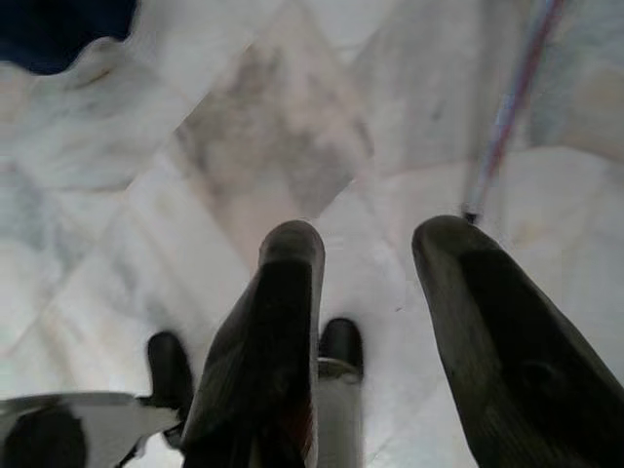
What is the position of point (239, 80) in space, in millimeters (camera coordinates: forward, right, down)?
(700, -129, -271)

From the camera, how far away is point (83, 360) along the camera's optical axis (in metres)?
0.71

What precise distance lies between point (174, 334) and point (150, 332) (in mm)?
45

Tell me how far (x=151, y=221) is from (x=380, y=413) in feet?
1.66

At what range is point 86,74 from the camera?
0.80 meters

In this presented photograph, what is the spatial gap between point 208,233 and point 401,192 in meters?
0.34

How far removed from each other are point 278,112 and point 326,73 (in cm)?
10.5

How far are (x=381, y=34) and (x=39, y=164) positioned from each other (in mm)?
703

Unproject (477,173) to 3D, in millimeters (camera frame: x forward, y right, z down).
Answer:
(619, 262, -93)

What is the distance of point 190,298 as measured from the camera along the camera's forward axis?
26.77 inches

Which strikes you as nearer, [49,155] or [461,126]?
[461,126]

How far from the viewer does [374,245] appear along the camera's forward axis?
63.8 cm

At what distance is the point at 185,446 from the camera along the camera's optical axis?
78 millimetres

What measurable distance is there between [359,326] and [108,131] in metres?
0.59

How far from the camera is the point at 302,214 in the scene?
2.170 feet

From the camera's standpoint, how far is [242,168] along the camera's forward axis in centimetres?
68.5

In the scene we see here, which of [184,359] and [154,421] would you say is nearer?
[154,421]

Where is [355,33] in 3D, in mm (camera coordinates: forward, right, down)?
(670, 75, -340)

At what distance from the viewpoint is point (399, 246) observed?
2.070 feet

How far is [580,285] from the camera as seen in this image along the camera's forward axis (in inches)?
23.08

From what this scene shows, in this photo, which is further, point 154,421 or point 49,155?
point 49,155
